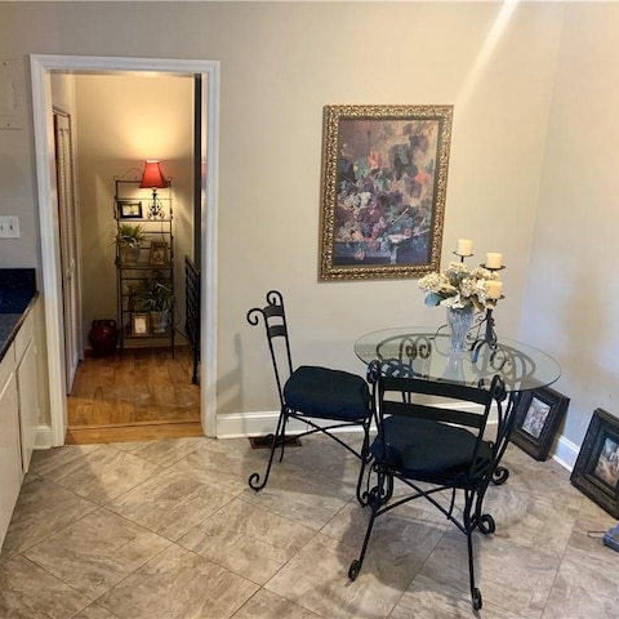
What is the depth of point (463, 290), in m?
2.602
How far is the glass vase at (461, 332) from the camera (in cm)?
269.1
